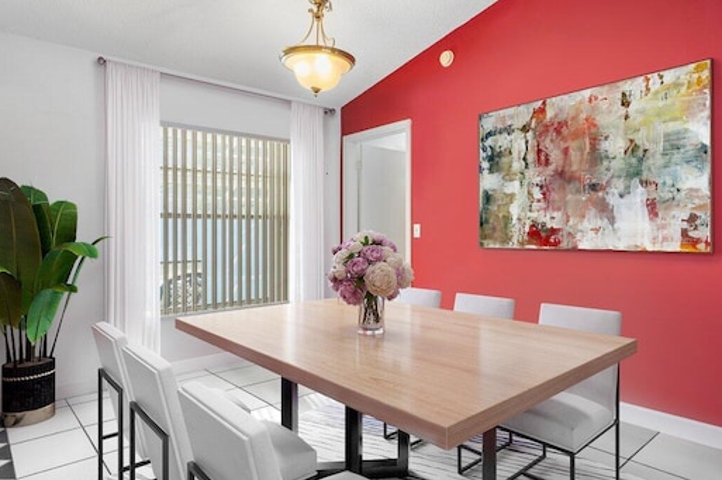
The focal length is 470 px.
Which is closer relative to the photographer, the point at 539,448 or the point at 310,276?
the point at 539,448

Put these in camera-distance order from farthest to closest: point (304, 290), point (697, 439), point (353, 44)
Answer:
point (304, 290) > point (353, 44) > point (697, 439)

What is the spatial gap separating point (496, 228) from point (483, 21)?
1731 mm

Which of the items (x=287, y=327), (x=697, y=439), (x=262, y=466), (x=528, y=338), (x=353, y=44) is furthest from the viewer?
(x=353, y=44)

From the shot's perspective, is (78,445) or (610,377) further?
(78,445)

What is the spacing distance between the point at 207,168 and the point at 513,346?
3.67 metres

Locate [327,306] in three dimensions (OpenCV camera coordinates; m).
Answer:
(-0.21, 0.42, 2.93)

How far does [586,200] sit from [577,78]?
0.89 m

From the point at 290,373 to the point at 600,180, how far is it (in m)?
2.59

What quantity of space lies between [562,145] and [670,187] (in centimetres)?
80

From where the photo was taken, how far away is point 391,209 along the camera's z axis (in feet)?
19.9

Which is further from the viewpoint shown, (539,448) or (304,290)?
(304,290)

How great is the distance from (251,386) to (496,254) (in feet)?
7.57

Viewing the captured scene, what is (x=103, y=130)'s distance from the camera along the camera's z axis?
392cm

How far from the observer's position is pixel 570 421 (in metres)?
1.87

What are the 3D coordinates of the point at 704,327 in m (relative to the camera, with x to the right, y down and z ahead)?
(2.11, 0.53, 2.73)

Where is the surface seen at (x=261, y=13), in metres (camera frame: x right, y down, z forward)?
(-0.75, -1.71, 3.67)

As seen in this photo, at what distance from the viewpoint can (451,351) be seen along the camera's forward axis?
1.76m

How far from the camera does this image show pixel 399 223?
617 cm

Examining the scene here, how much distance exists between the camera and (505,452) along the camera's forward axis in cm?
264

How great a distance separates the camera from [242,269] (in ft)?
15.9

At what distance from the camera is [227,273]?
4.74 meters

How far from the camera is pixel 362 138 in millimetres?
5103
